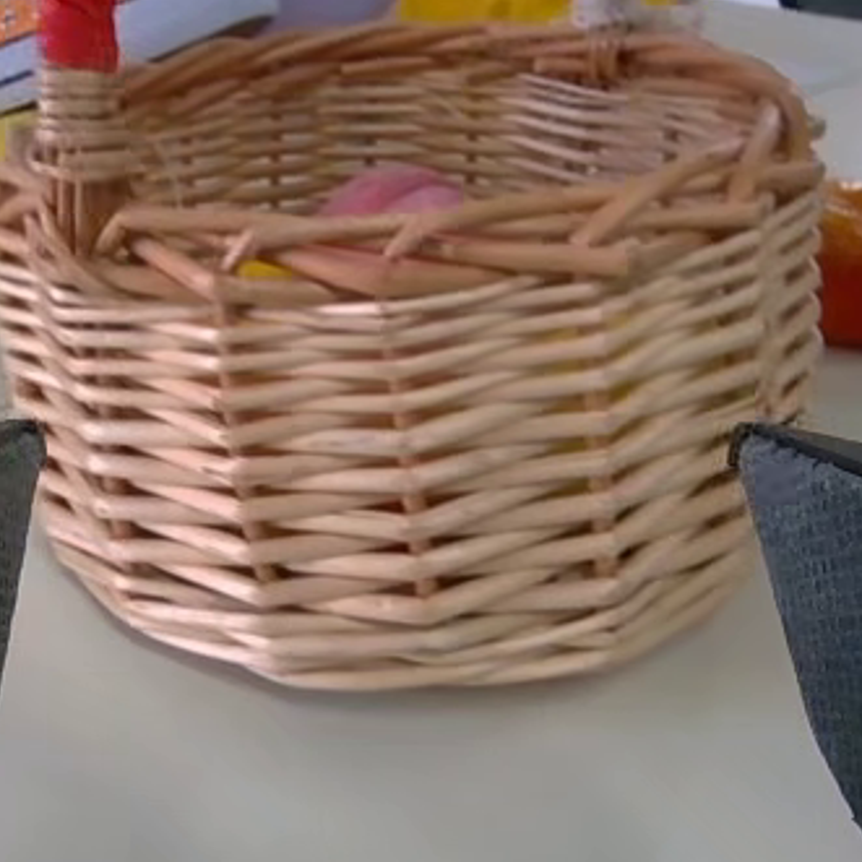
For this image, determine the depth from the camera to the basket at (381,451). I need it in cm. 18.0 centimeters
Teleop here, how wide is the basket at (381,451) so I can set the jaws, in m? 0.171 meters
